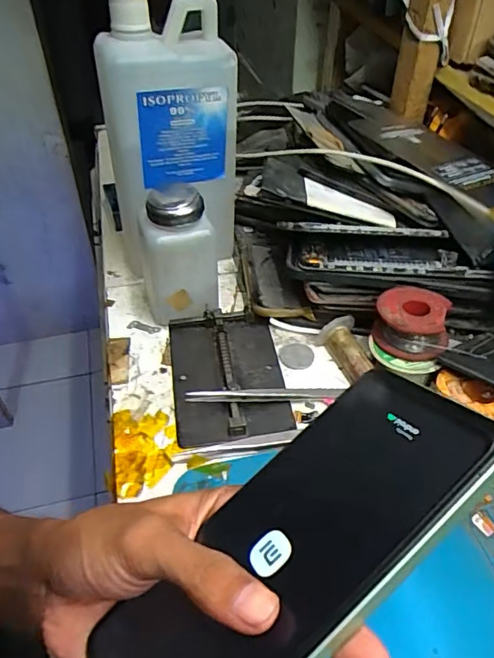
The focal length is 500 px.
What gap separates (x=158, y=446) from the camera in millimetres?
328

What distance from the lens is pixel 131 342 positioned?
399mm

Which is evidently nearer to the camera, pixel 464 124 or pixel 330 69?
pixel 464 124

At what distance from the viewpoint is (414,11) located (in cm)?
42.0

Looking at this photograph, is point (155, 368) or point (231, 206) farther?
point (231, 206)

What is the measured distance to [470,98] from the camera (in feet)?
1.344

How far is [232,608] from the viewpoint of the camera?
0.518 feet

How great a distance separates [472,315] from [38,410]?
4.986 feet

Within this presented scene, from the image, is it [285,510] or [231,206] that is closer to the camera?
[285,510]

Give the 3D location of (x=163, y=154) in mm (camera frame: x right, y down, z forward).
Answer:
(-65, -136, 390)

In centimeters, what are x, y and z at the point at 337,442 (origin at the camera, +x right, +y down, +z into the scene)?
(3.7, 4.7, 20.8)

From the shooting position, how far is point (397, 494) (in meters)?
0.170

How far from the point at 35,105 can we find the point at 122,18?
3.491ft

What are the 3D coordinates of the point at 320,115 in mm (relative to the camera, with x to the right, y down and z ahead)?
(71, -206, 486)

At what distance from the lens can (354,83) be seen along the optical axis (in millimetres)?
601

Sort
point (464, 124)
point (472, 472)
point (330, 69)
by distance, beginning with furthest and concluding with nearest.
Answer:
point (330, 69) > point (464, 124) > point (472, 472)

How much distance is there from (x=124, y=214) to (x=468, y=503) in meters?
0.419

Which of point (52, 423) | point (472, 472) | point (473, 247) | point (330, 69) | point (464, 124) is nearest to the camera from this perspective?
point (472, 472)

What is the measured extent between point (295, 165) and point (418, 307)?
17.2 cm

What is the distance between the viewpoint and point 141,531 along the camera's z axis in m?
0.183

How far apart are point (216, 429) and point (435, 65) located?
369 millimetres

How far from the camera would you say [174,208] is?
13.98 inches

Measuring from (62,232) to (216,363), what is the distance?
1.290 metres
